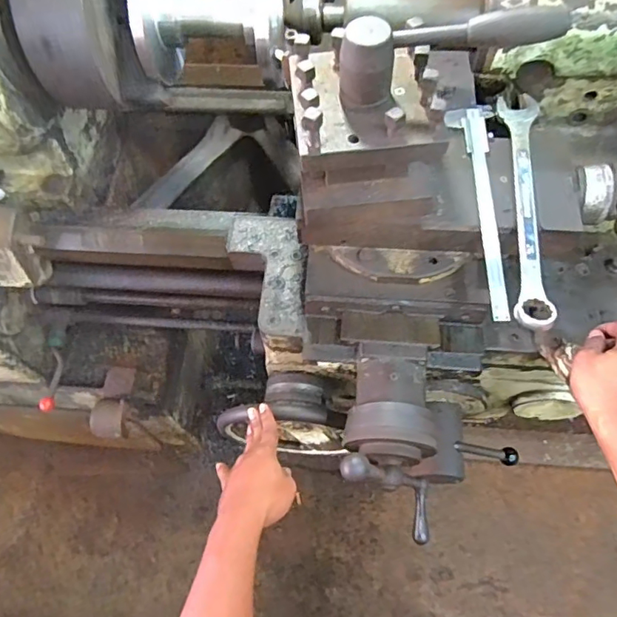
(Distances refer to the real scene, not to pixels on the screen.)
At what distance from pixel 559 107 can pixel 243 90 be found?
0.530 m

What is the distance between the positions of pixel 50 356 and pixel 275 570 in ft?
2.574

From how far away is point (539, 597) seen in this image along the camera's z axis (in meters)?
1.304

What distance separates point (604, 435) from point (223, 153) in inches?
31.35

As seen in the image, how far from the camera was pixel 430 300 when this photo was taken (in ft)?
2.064

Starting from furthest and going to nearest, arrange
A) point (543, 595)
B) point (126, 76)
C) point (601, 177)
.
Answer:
point (543, 595) → point (126, 76) → point (601, 177)

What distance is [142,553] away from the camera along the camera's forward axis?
1.388 m

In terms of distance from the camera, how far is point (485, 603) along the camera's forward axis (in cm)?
129.0

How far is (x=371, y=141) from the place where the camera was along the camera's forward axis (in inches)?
19.48

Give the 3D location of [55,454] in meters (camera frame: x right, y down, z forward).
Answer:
(-0.721, 0.417, 1.500)

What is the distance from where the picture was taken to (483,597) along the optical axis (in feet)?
4.250

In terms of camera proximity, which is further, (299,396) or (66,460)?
(66,460)

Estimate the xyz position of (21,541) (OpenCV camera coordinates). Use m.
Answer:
(-0.791, 0.641, 1.447)

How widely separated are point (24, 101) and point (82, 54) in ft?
0.459

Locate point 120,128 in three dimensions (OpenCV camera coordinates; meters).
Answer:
(-0.342, -0.328, 0.957)

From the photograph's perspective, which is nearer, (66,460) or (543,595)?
(543,595)

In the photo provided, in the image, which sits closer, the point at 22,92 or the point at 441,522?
the point at 22,92

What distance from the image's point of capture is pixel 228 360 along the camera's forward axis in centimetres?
145.3

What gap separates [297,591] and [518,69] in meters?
1.257

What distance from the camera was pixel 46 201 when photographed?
812mm

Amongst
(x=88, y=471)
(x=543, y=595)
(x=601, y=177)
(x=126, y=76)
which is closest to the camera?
(x=601, y=177)

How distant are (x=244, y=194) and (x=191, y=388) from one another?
1.703ft

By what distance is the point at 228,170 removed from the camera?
1.069 metres
